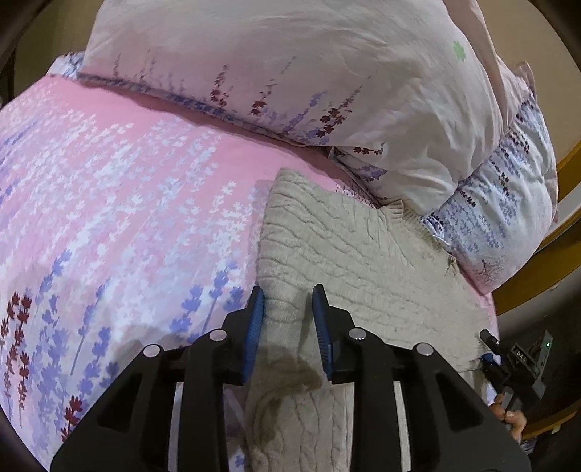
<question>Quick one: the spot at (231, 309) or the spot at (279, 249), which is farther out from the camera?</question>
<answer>The spot at (279, 249).</answer>
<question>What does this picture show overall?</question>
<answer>A black two-fingered gripper is at a crumpled light beige cloth or garment lying on patterned bedding.</answer>
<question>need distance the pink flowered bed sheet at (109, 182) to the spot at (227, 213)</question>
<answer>0.088 metres.</answer>
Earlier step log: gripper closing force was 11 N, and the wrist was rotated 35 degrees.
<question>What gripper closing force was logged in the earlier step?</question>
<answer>11 N</answer>
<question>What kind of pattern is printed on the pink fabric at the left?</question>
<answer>It has a small floral or leafy print in purple and dark red.</answer>
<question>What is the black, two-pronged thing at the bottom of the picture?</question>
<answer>It is the gripper, with its two dark fingers.</answer>
